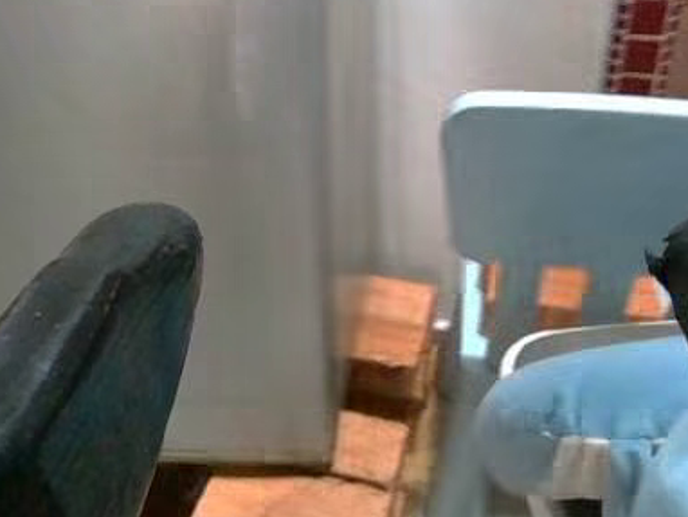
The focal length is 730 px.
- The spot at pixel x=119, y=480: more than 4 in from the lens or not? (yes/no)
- no
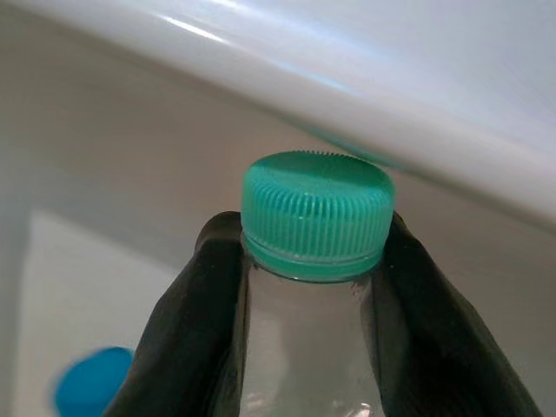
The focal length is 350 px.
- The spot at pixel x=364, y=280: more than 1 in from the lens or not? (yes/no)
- yes
